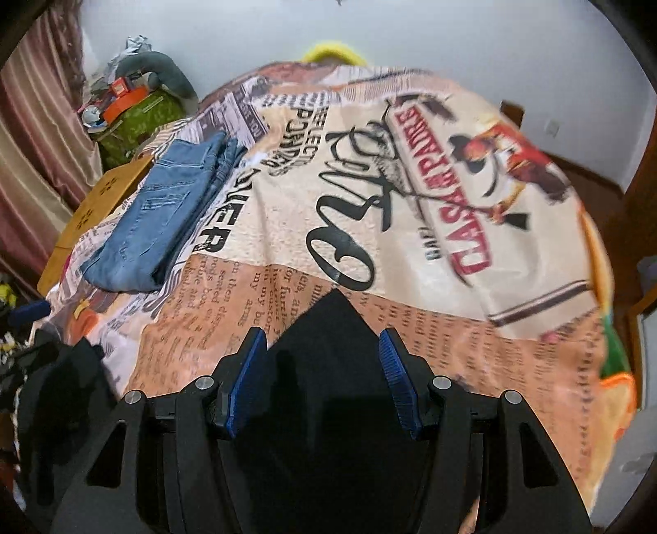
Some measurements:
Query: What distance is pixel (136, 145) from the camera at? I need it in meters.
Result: Around 1.033 meters.
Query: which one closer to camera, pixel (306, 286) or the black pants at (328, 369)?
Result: The black pants at (328, 369).
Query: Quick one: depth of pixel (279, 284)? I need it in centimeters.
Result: Around 18.6 centimeters.
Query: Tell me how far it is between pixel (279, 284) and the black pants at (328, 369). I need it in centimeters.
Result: Around 7.3 centimeters.
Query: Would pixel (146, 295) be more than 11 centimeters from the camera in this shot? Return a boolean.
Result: True
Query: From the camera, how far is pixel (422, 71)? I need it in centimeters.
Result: Around 33.9 centimeters.
